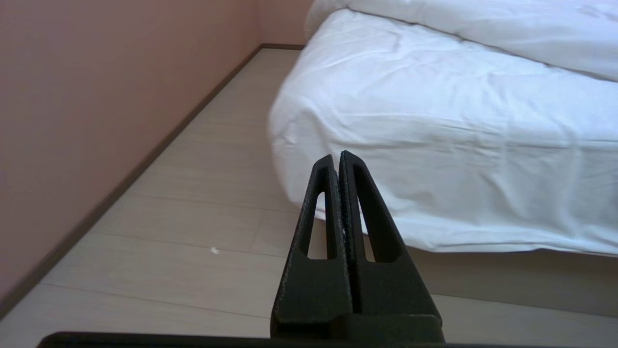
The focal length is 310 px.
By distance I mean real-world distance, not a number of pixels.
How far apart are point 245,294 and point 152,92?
3.120 ft

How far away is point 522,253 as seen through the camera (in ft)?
2.32

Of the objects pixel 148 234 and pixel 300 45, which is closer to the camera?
pixel 148 234

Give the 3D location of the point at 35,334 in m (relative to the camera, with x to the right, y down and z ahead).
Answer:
(-0.673, 0.385, 0.772)

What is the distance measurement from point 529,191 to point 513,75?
224mm

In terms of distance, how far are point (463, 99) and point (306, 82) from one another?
27.6cm

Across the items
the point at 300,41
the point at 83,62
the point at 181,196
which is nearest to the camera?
the point at 83,62

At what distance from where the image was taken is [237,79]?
2114mm

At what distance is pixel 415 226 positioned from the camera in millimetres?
610

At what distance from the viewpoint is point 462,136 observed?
515 millimetres

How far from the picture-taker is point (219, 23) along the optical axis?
6.104ft

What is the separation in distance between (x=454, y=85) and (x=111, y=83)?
1.10 m

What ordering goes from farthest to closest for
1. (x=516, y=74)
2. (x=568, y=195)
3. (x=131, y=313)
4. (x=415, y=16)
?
(x=415, y=16) > (x=131, y=313) > (x=516, y=74) > (x=568, y=195)

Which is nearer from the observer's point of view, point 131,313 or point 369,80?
point 369,80

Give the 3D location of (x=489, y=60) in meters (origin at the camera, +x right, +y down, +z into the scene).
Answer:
(0.384, -0.250, 0.664)

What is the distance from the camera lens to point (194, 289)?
871 millimetres

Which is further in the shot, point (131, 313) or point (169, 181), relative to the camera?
point (169, 181)

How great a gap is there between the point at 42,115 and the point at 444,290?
1188 mm

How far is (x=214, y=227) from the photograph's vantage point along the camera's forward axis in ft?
3.46

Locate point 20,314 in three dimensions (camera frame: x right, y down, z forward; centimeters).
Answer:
(-74.8, 35.3, 81.3)

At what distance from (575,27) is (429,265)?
1.900 feet

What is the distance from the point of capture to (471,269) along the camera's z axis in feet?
2.51

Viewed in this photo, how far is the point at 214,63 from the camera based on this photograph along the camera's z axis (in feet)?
6.08
